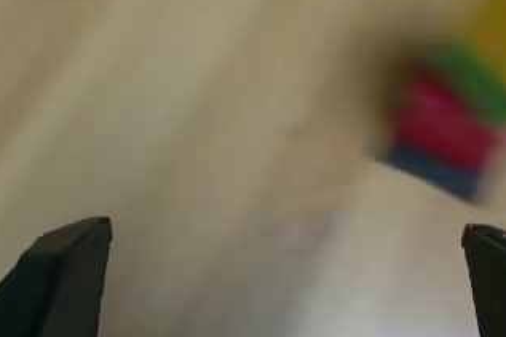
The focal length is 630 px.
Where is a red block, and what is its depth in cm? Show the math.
Pixel: (436, 123)
Opposite edges: (405, 100), (497, 144)
Span in the image = sqrt((497 - 405)^2 + (144 - 100)^2) = 102 px
True span ≈ 3.8 cm
Depth = focal length * true span / span in the image = 630 * 3.8 / 102 = 23.5 cm
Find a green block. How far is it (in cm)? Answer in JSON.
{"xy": [476, 83], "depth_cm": 20.9}
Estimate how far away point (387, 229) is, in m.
0.254
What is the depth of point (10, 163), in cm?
25.3
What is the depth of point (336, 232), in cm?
25.3
